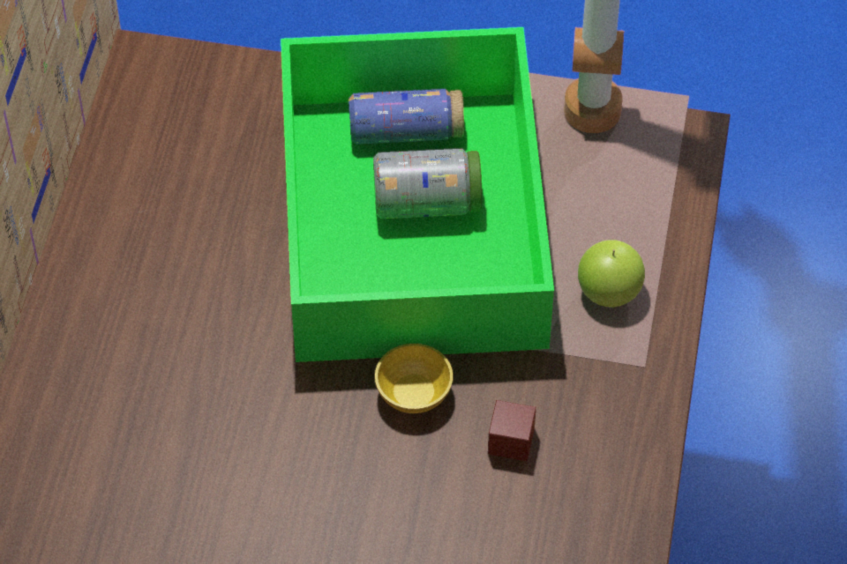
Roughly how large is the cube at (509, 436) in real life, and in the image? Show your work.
Real span ≈ 6.2 cm
Endpoints: (506, 456), (516, 403)
Span in the image = sqrt((516 - 506)^2 + (456 - 403)^2) = 54 px
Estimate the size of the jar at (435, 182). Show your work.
Real span ≈ 13.0 cm
Endpoints: (374, 186), (481, 180)
Span in the image = sqrt((481 - 374)^2 + (186 - 180)^2) = 107 px
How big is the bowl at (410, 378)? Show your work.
Real span ≈ 8.9 cm
Endpoints: (375, 378), (452, 378)
Span in the image = 452 - 375 = 77 px
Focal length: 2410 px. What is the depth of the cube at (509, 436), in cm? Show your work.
Distance from the camera = focal length * real span / span in the image = 2410 * 6.2 / 54 = 276.7 cm
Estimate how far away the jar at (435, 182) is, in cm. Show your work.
Distance from the camera = focal length * real span / span in the image = 2410 * 13.0 / 107 = 292.8 cm
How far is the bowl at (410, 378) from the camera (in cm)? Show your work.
Distance from the camera = focal length * real span / span in the image = 2410 * 8.9 / 77 = 278.6 cm
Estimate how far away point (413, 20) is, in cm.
413.2
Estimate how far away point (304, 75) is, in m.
3.016
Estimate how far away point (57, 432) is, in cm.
278.2
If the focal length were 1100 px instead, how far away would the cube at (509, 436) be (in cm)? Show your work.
Distance from the camera = focal length * real span / span in the image = 1100 * 6.2 / 54 = 126.3 cm
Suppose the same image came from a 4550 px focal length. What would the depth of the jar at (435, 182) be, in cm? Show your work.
Distance from the camera = focal length * real span / span in the image = 4550 * 13.0 / 107 = 552.8 cm
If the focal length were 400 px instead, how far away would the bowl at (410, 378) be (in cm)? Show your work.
Distance from the camera = focal length * real span / span in the image = 400 * 8.9 / 77 = 46.2 cm
